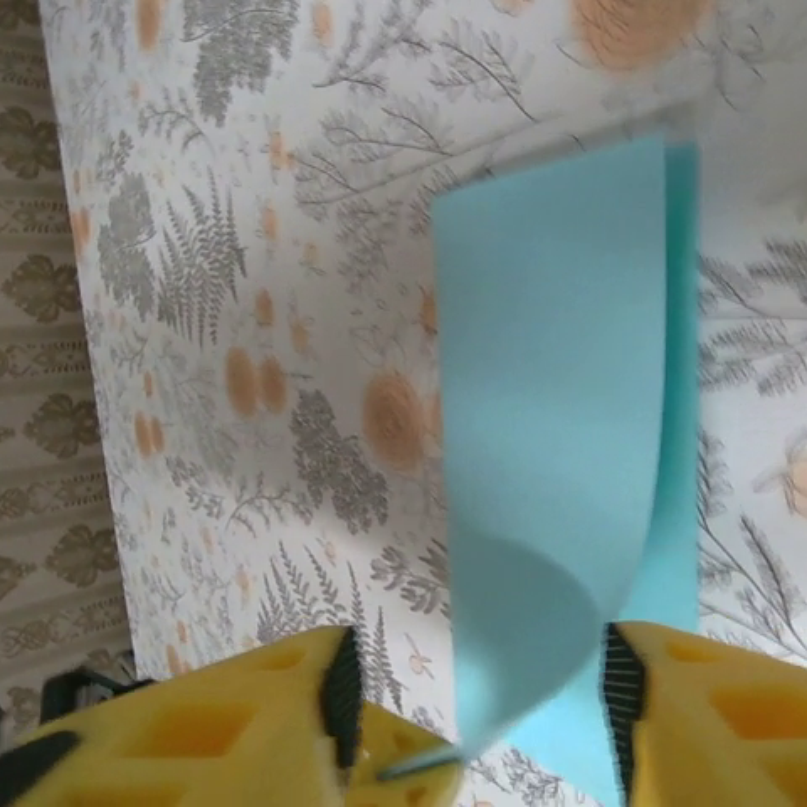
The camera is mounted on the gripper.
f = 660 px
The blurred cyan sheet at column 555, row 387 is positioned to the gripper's right.
